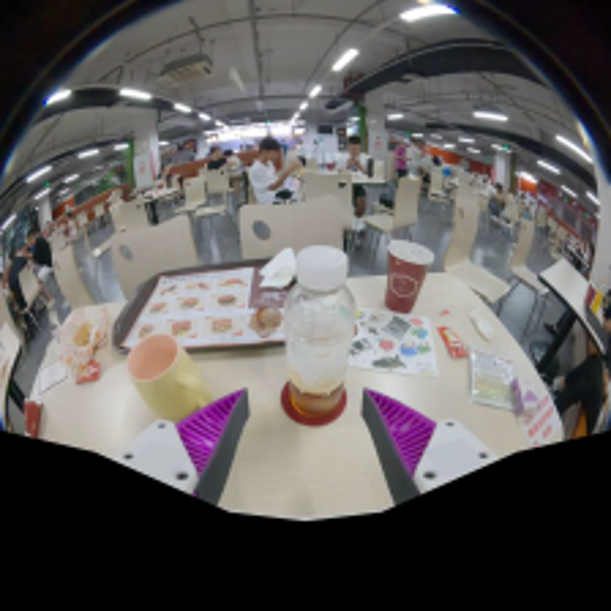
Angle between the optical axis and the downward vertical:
52°
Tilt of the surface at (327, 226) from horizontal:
73°
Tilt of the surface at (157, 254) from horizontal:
75°
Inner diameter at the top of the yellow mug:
77 millimeters
